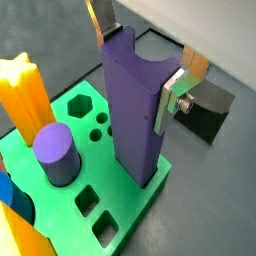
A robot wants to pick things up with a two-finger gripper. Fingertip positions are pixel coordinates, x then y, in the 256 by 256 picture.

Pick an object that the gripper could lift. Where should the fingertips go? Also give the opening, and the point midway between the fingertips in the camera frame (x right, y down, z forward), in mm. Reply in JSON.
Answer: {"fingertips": [[35, 175], [82, 141]], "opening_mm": 72, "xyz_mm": [-95, 31, 228]}

